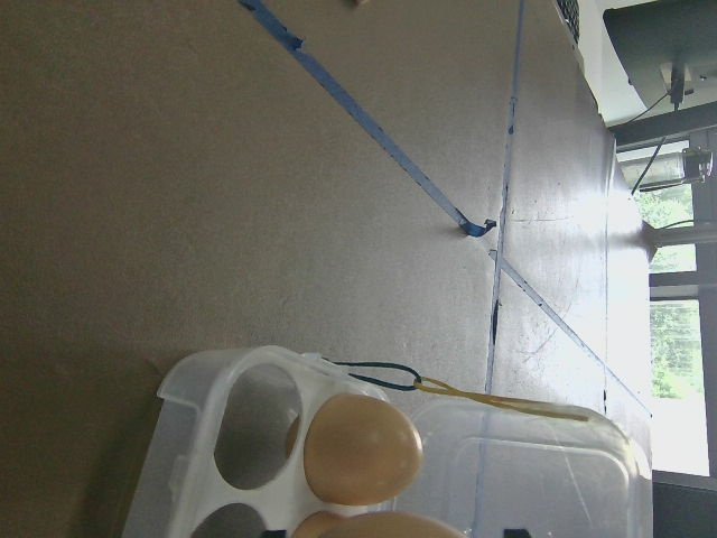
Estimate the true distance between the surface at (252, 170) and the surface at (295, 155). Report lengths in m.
approx. 0.031 m
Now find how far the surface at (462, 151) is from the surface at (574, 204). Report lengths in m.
approx. 0.336 m
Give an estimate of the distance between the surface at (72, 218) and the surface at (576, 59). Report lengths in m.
approx. 0.790 m
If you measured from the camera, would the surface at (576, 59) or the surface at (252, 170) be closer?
the surface at (252, 170)
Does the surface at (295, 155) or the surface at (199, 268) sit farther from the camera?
the surface at (295, 155)
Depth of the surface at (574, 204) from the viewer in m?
approx. 0.683 m
